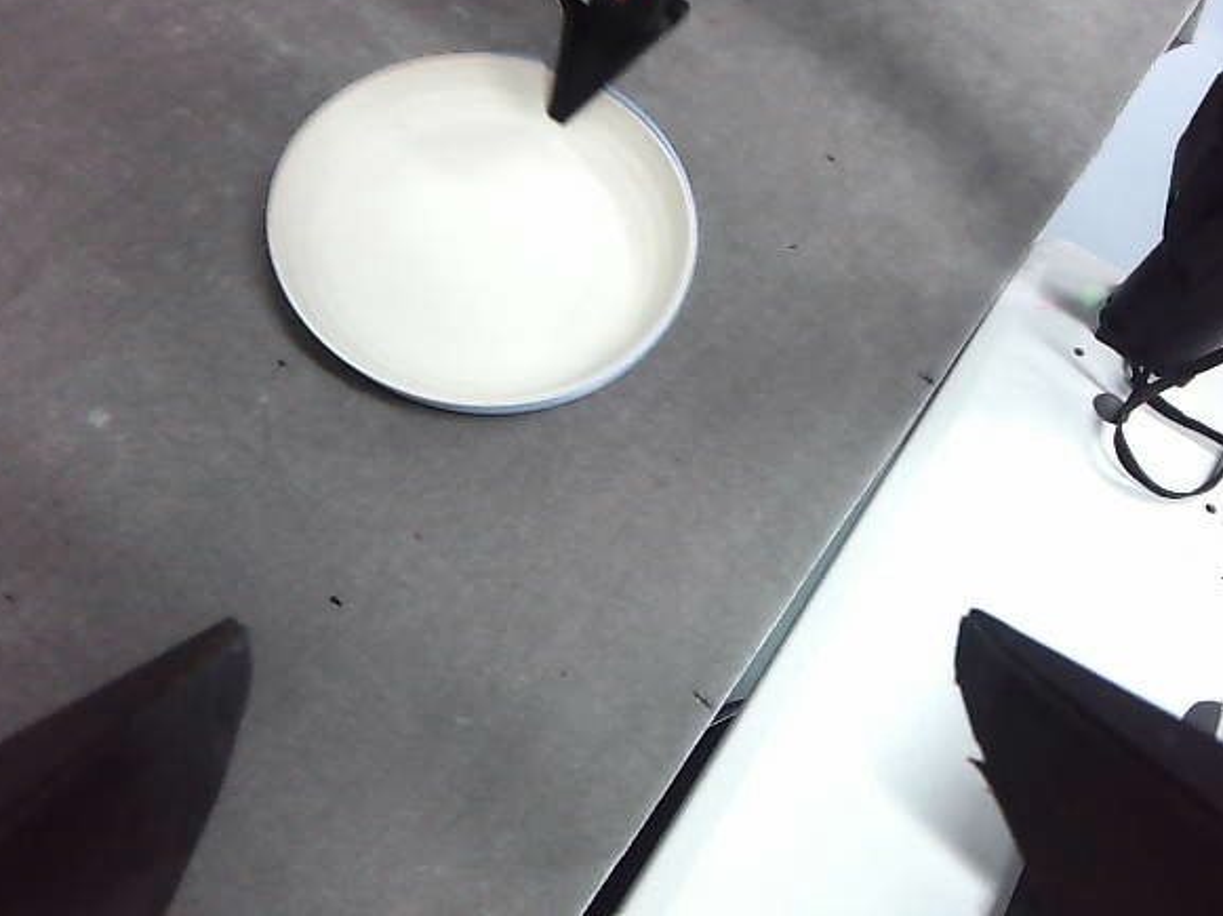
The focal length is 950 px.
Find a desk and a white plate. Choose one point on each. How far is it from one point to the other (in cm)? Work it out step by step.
Desk: pixel (129, 432), depth: about 42.2 cm
White plate: pixel (476, 232), depth: about 50.5 cm
Difference in the image plane: about 17.5 cm
Depth difference = 50.5 - 42.2 = 8.3 cm
Straight-line distance = sqrt(difference in the image plane^2 + depth difference^2) = sqrt(17.5^2 + 8.3^2) = 19.4 cm
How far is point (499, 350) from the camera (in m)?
0.468
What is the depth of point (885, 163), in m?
0.599
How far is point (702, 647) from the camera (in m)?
0.415
